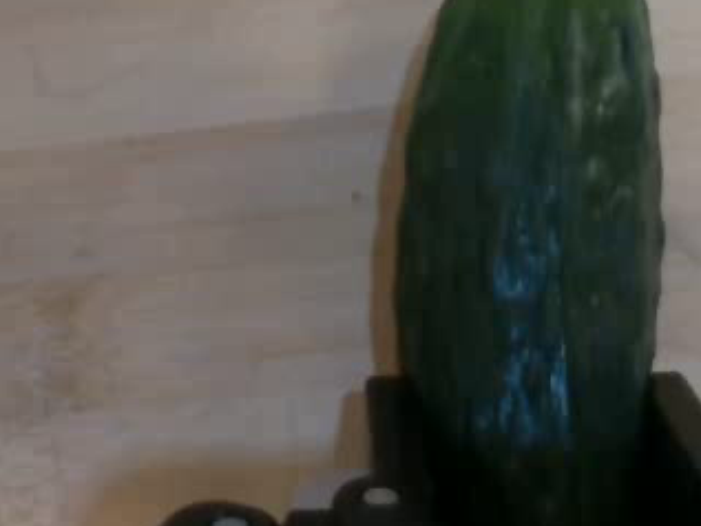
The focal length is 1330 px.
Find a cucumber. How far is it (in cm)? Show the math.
Pixel: (529, 215)
Opposite edges: (396, 274), (657, 271)
Size in pixels = √((657 - 396)² + (274 - 271)²) = 261 px
Real size ≈ 3.3 cm
Distance from the camera = focal length × real size / size in pixels = 1330 × 3.3 / 261 = 16.8 cm
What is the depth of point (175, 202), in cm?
23.8
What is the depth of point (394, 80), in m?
0.238
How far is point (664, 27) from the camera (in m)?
0.234
